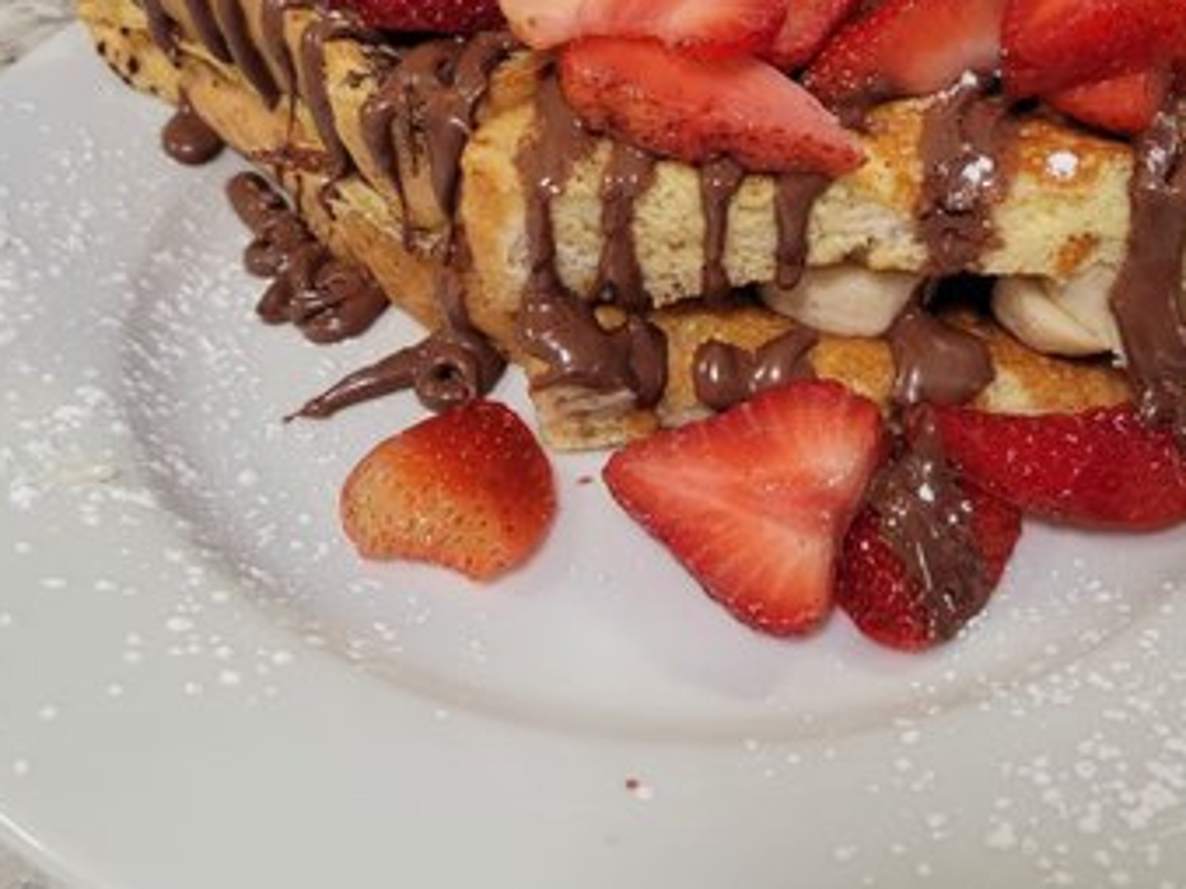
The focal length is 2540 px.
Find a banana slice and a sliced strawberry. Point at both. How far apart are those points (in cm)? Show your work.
Banana slice: at (844, 299), depth ≈ 41.9 cm
Sliced strawberry: at (1110, 460), depth ≈ 39.2 cm
Gap across the image ≈ 4.7 cm
Depth gap = 41.9 - 39.2 = 2.7 cm
Straight-line distance = sqrt(gap across the image^2 + depth gap^2) = sqrt(4.7^2 + 2.7^2) = 5.4 cm
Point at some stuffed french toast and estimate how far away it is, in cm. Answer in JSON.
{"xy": [792, 180], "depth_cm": 39.9}
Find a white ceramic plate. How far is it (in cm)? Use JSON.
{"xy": [603, 680], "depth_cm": 37.8}
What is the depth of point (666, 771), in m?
0.352
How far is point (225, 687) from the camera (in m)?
0.360
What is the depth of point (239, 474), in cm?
41.1
